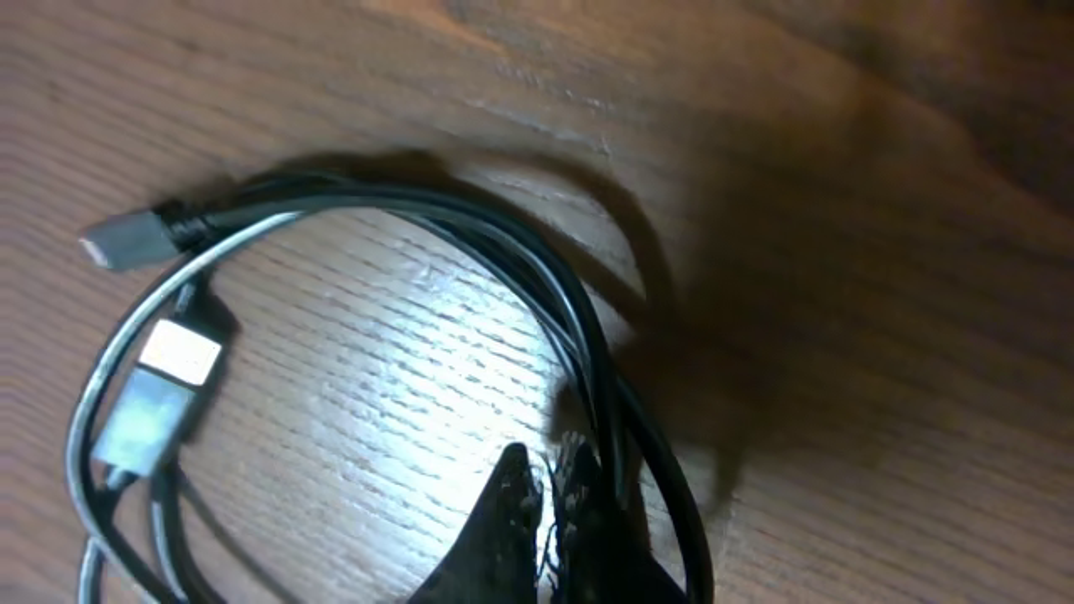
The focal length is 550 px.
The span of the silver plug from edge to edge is 11 mm.
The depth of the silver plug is 109 mm.
